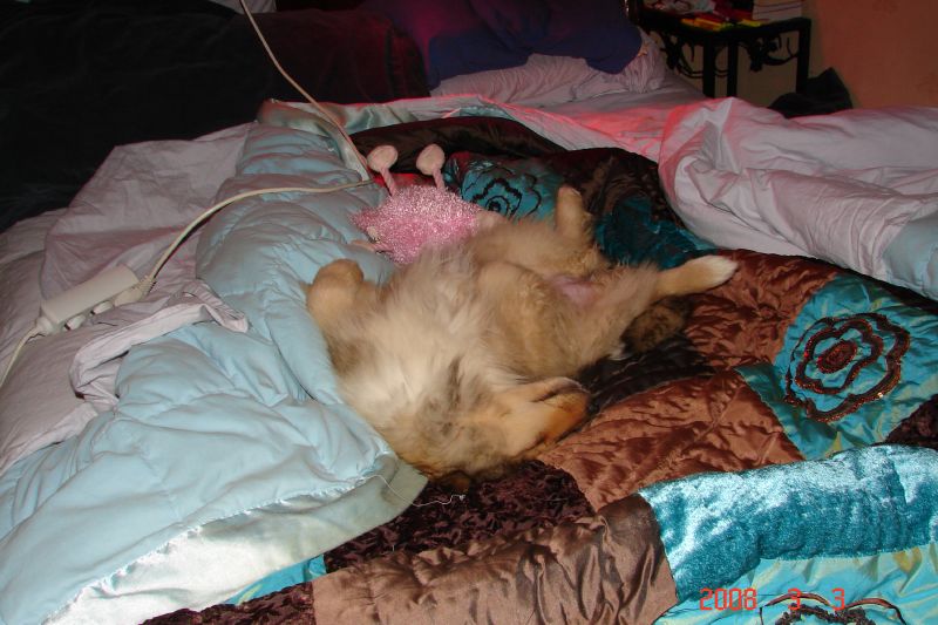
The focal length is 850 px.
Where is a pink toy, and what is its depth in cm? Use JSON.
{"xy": [419, 210], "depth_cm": 85.5}
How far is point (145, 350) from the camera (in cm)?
68.2
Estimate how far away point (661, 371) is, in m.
0.76
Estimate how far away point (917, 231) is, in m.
0.72
